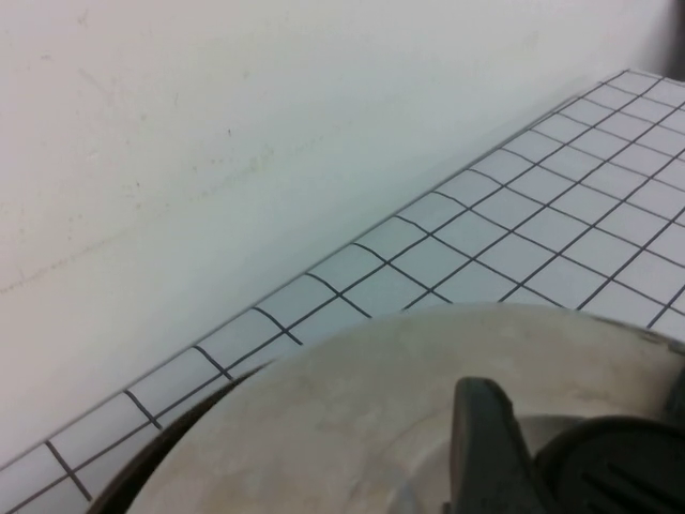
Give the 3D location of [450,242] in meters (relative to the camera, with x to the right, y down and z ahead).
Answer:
(0.091, -0.019, 0.526)

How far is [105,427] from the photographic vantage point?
0.40m

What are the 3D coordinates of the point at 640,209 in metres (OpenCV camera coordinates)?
(0.256, -0.048, 0.552)

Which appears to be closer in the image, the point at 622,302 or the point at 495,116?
the point at 622,302

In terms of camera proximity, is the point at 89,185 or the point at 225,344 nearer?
the point at 89,185

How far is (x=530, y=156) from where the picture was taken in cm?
63.3

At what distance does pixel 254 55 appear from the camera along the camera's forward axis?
388 millimetres

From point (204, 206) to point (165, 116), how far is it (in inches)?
2.75

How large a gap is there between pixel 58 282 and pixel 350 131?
0.756ft

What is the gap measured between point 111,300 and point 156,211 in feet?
0.20

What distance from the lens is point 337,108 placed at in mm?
461

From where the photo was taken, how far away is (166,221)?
1.307 ft

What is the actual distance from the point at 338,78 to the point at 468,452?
0.40 metres

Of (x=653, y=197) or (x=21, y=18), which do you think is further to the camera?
(x=653, y=197)

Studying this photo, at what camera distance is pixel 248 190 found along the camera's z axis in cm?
43.5

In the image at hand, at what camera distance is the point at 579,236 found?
0.53m

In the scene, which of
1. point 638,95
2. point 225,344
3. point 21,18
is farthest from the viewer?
point 638,95

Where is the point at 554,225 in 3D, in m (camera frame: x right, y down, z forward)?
(0.179, -0.034, 0.537)

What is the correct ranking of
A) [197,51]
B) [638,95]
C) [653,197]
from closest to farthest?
[197,51]
[653,197]
[638,95]

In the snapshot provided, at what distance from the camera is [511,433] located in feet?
0.30

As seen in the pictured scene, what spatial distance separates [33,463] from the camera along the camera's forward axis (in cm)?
37.9

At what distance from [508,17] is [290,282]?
299 millimetres

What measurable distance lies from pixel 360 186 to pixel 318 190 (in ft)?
0.16
